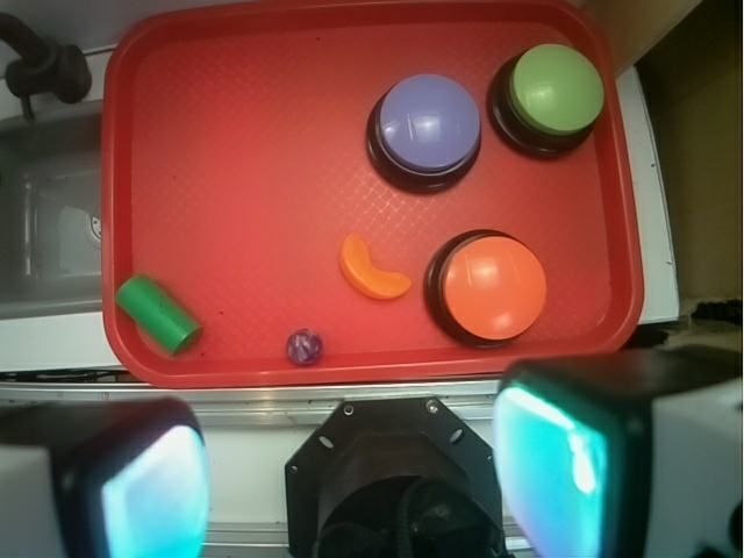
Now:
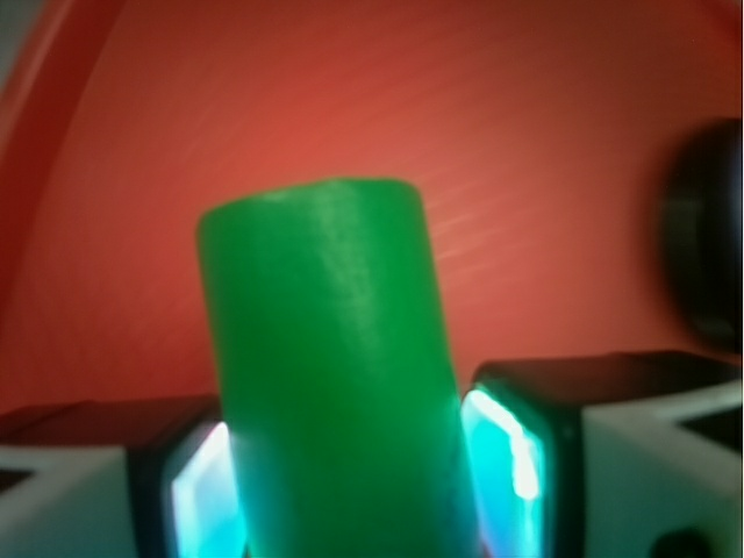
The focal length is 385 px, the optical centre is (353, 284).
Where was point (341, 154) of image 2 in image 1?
[253, 170]
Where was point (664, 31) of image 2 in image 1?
[385, 49]
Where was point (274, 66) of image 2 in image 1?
[215, 145]
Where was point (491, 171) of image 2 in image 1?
[316, 154]
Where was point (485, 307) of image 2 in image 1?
[331, 209]
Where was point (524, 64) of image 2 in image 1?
[317, 101]
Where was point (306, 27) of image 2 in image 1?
[221, 123]
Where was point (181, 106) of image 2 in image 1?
[185, 174]
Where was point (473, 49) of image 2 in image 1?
[293, 104]
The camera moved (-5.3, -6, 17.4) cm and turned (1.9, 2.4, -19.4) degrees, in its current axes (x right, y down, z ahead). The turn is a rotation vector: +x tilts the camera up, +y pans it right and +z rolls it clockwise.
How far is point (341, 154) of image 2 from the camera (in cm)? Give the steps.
Same point in image 1: (253, 170)
Lens distortion: small
Without the rotation = (253, 170) rotated by (-1.9, -2.4, 19.4) degrees = (279, 153)
Shift in x = 279 - 341 = -62 px
Pixels from centre = 279 - 353 = -74 px
Depth = (focal length × move right - pixels from centre × move ahead) / shift = (385 × (-5.3) - (-74) × 17.4) / (-62) = (-2040.5 - (-1287.6)) / (-62) = -752.9 / (-62) = 12.1 cm
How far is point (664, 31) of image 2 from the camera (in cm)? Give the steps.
Same point in image 1: (385, 49)
Lens distortion: too large to triangulate
Estimated depth ≈ 13.7 cm
